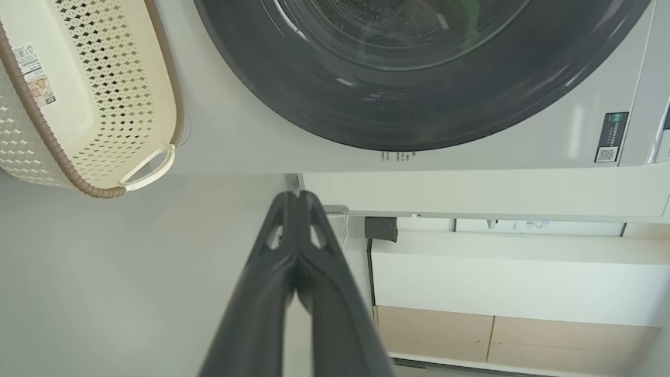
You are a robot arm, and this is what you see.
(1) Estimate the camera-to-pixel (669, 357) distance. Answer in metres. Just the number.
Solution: 4.22
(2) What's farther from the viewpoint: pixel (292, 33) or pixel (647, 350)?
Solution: pixel (647, 350)
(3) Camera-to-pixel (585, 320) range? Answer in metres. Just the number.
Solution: 4.41
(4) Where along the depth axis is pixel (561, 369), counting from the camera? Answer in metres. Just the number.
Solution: 4.99
